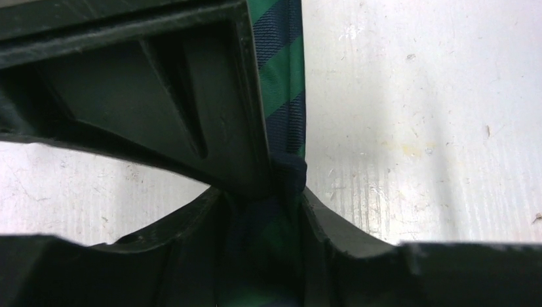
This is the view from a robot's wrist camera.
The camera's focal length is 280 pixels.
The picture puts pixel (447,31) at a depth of 16.0 cm.
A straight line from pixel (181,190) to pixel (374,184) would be 10.5 cm long.
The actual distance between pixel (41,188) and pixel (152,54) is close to 14.8 cm.
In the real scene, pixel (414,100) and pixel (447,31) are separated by 4.5 cm, point to point.
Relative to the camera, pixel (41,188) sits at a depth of 16.1 cm.
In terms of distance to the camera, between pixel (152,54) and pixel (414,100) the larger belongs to pixel (414,100).
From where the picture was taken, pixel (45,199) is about 16.0 cm away.
